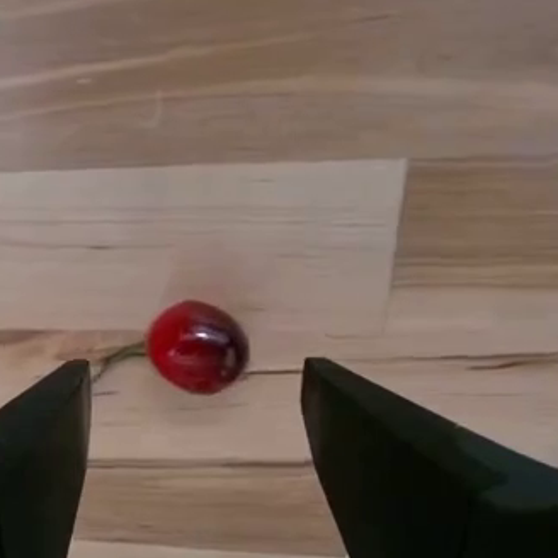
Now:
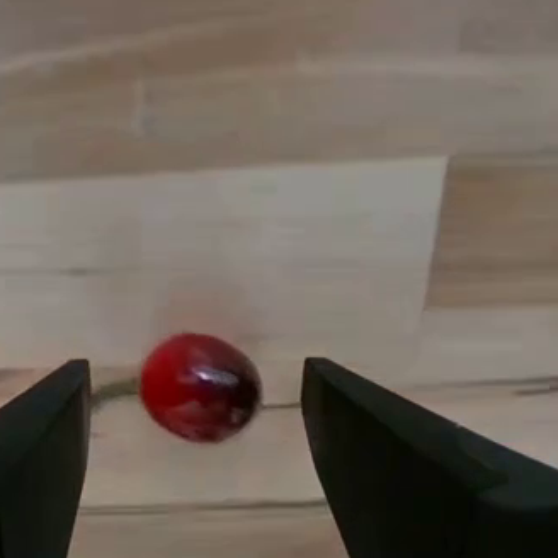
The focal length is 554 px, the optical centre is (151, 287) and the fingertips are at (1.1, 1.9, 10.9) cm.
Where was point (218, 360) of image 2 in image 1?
[213, 322]
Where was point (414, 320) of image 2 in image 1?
[382, 299]
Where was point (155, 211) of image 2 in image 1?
[167, 197]
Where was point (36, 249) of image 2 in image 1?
[68, 226]
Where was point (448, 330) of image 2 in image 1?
[411, 308]
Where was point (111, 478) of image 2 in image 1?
[120, 433]
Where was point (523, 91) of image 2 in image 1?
[470, 107]
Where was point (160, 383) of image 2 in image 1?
[165, 340]
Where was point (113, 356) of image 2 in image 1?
[126, 321]
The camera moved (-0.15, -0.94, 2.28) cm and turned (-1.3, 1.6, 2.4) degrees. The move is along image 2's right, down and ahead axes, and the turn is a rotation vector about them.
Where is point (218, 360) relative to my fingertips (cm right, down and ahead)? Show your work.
Match in image 1: (213, 322)
Lens distortion: small
Without the rotation = (213, 322) rotated by (1.3, -1.6, -2.4) degrees = (198, 307)
Shift in y = 307 − 360 = -53 px
Pixels from centre = 307 − 287 = 20 px
Depth = (focal length × move down − pixels from centre × move ahead) / shift = (554 × (-0.94) − 20 × 2.28) / (-53) = (-520.76 − 45.6) / (-53) = -566.36 / (-53) = 10.7 cm
Right of the camera = (x − centre x) × depth / focal length = (218 − 151) × 10.7 / 554 = 1.3 cm
Down from the camera = (y − centre y) × depth / focal length = (360 − 287) × 10.7 / 554 = 1.4 cm
From the fingertips = (right, down, depth) − fingertips = (1.3, 1.4, 10.7) − (1.1, 1.9, 10.9) = (0.2, -0.5, -0.2) cm
Would closing now pinch that exact spot? yes
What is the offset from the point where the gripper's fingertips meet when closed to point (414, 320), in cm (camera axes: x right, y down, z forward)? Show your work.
Match in image 1: (382, 299)
Lens distortion: small
Without the rotation = (382, 299) rotated by (1.3, -1.6, -2.4) degrees = (364, 277)
Shift in x = 364 − 414 = -50 px
Pixels from centre = 364 − 151 = 213 px
Depth = (focal length × move right − pixels from centre × move ahead) / shift = (554 × (-0.15) − 213 × 2.28) / (-50) = (-83.1 − 485.64) / (-50) = -568.74 / (-50) = 11.4 cm
Right of the camera = (x − centre x) × depth / focal length = (414 − 151) × 11.4 / 554 = 5.4 cm
Down from the camera = (y − centre y) × depth / focal length = (320 − 287) × 11.4 / 554 = 0.7 cm
From the fingertips = (right, down, depth) − fingertips = (5.4, 0.7, 11.4) − (1.1, 1.9, 10.9) = (4.3, -1.2, 0.5) cm
Would closing now pinch that exact spot? maybe
